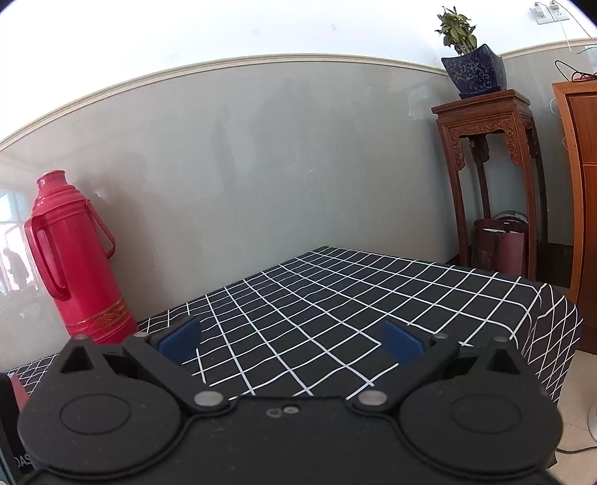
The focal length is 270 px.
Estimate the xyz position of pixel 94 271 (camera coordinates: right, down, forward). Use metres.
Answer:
(-0.347, 0.032, 0.398)

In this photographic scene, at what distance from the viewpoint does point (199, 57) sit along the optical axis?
0.549 m

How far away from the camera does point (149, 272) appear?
0.548 metres

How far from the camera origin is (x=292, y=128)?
65.4cm

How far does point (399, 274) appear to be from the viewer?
0.407m

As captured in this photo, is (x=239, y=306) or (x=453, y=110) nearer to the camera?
(x=239, y=306)

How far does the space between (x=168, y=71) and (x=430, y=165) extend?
883 mm

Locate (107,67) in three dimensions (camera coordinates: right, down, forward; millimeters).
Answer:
(-455, -461, 453)

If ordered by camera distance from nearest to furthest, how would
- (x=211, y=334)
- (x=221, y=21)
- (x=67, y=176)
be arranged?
(x=211, y=334), (x=67, y=176), (x=221, y=21)

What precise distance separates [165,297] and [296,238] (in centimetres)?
33.9

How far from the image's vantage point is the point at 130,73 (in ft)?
1.586

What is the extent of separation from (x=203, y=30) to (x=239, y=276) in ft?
2.200

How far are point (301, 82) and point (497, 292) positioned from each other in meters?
0.677

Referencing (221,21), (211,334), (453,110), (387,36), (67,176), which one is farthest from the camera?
(387,36)

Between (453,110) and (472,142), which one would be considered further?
(472,142)

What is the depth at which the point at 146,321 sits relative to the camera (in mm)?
513

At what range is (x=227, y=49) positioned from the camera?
1.882ft

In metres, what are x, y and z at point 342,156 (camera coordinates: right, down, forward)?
(0.139, -0.265, 0.720)

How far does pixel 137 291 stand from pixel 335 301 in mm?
427

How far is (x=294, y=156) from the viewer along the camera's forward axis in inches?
26.11

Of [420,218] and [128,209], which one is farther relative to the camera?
[420,218]

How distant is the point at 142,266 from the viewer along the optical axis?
1.774 feet

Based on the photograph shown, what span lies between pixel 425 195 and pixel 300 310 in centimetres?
71.0
